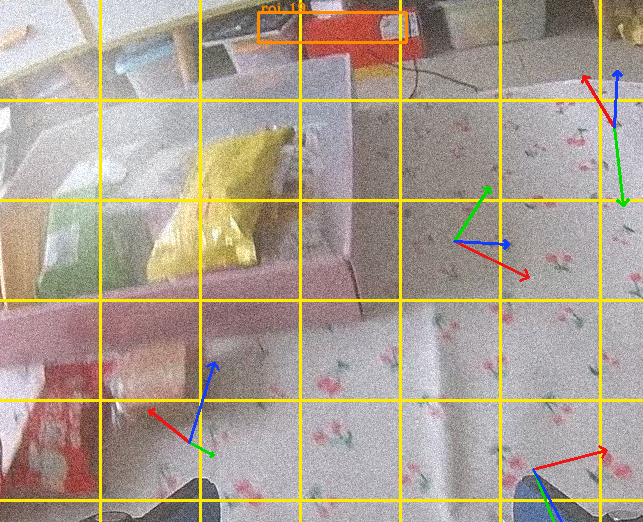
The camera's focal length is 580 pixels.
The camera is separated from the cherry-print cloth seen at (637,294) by 0.247 m.
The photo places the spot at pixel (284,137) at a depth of 0.303 m.
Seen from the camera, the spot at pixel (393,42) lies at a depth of 1.066 m.
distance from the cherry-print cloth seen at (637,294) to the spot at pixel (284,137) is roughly 0.195 m
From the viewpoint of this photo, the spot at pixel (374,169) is 0.359 m away.
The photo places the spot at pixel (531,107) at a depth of 0.367 m.
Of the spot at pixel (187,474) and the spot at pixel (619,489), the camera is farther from the spot at pixel (187,474).
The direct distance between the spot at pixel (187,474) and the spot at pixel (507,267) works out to 0.184 m.
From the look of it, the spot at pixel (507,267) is 0.279 m from the camera.
